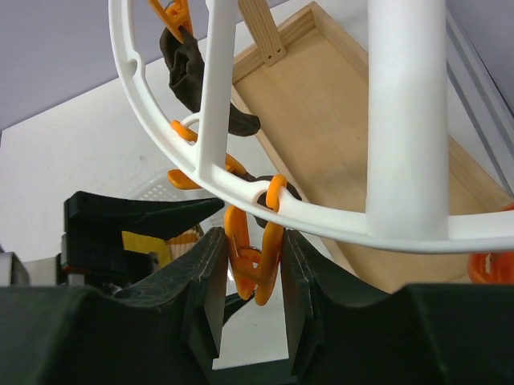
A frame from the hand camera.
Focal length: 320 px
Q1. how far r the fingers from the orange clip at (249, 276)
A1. 2.1 centimetres

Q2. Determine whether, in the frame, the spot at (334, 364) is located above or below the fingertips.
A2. below

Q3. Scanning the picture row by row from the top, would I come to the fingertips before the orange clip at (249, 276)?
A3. yes

